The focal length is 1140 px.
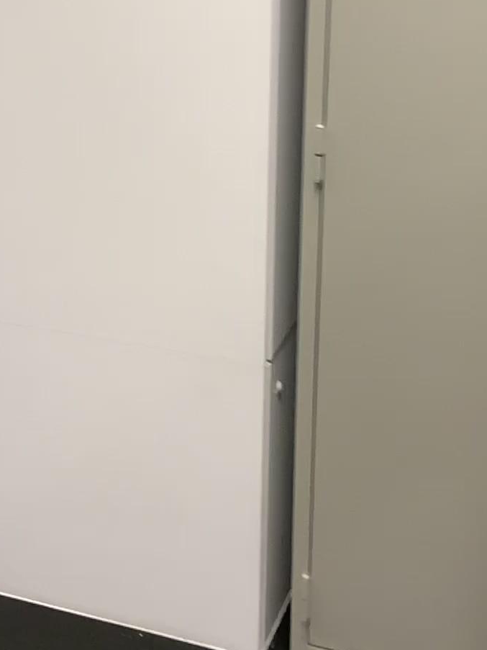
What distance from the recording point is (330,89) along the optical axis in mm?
1684

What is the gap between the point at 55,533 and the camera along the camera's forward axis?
7.24 ft

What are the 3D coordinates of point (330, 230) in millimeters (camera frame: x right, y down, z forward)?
(135, -147, 1773)

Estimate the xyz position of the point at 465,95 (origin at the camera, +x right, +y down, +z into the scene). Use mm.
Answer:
(319, -329, 1624)

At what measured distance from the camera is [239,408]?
77.7 inches

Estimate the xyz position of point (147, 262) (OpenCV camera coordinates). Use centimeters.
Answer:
(-16, -10, 192)

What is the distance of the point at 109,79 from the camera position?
5.93 feet

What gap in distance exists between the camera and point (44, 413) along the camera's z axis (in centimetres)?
211

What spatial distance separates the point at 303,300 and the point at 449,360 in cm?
24

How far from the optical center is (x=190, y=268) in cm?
190

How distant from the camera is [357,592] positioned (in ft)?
6.61

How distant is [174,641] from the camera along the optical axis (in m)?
2.19

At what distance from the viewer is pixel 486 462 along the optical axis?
6.05 feet
